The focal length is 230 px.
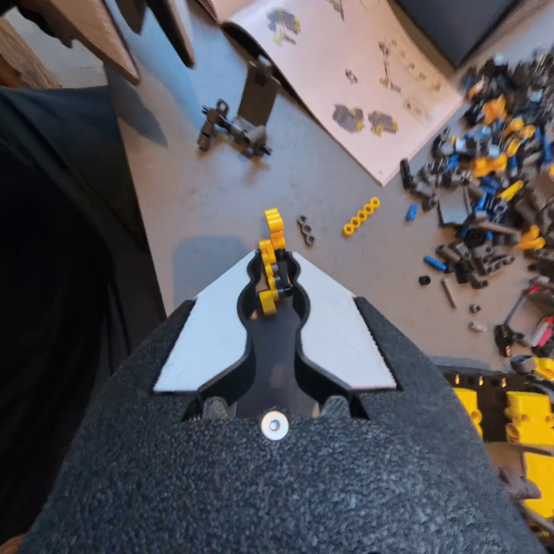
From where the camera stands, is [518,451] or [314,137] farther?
[314,137]

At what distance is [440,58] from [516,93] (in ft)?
0.255

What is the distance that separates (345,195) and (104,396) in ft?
0.596

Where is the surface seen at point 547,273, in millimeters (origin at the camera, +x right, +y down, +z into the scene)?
(224, -3, 193)

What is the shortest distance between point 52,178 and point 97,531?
31.7cm

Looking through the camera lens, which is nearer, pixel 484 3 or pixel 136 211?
pixel 484 3

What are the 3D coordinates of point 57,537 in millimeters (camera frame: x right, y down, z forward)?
(-37, 44, 39)

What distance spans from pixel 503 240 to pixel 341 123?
0.530ft

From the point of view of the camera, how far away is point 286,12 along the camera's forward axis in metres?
0.180

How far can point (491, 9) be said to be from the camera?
6.98 inches

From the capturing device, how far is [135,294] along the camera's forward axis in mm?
239

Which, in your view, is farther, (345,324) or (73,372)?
(73,372)

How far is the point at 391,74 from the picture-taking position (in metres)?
0.202

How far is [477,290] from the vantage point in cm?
18.5

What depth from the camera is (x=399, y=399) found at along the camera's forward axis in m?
0.061

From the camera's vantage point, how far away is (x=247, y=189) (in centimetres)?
16.9

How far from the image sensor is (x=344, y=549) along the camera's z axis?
1.44 inches
